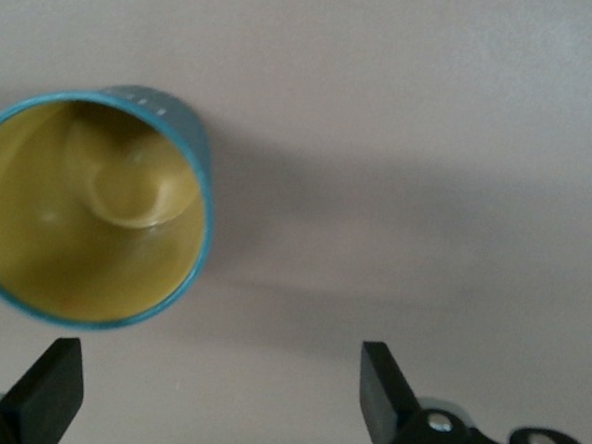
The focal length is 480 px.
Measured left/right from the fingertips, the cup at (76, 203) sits 80 mm to the left.
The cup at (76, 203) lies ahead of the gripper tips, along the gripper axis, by 85 mm.
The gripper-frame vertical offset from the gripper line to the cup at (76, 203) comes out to 37 mm up.
